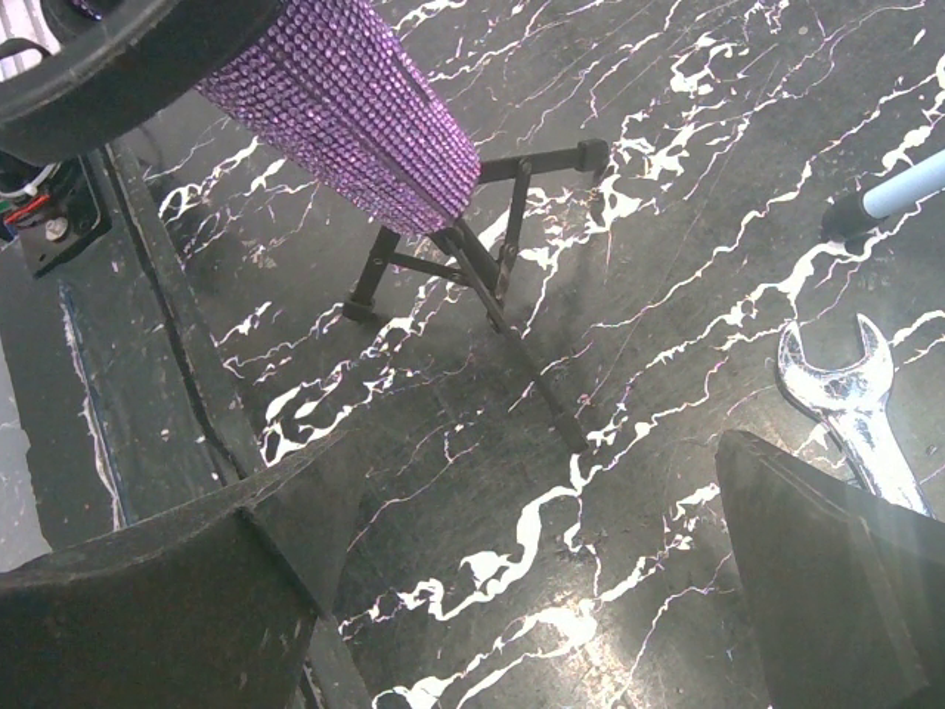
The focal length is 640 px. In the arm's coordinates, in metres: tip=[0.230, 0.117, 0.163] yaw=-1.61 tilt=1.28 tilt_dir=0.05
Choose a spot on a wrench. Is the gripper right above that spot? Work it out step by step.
Wrench: at (843, 395)
Where the gripper would land: (636, 528)
Gap right in the picture ≈ 0.093 m
Gap up in the picture ≈ 0.050 m
Picture right, in the arm's axes = (cos(yaw), sin(yaw)) = (cos(-1.61), sin(-1.61)) = (-0.039, -0.999)
Picture up, in the arm's axes = (-sin(yaw), cos(yaw)) = (0.999, -0.039)
Move = gap right * picture right + gap up * picture up = 0.093 * (-0.039, -0.999) + 0.050 * (0.999, -0.039) = (0.046, -0.095) m
Goal = tip + move = (0.230, 0.117) + (0.046, -0.095) = (0.276, 0.022) m
Length of the move = sqrt(0.046^2 + (-0.095)^2) = 0.106 m
Lined up (within 0.02 m)? 0.106 >= 0.02, so no
